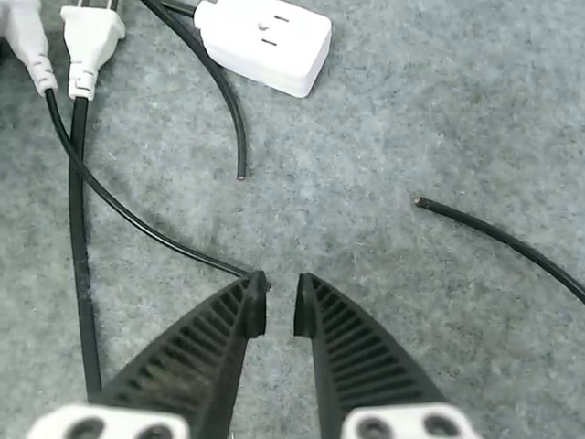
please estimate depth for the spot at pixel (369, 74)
19 cm.
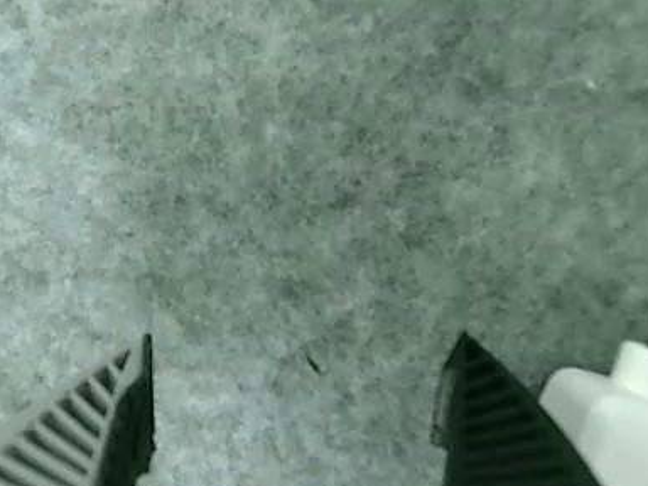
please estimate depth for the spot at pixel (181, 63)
11 cm.
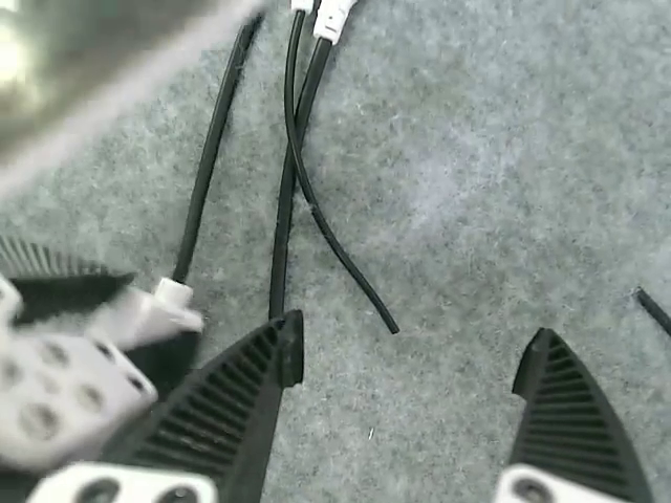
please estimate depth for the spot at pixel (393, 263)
19 cm.
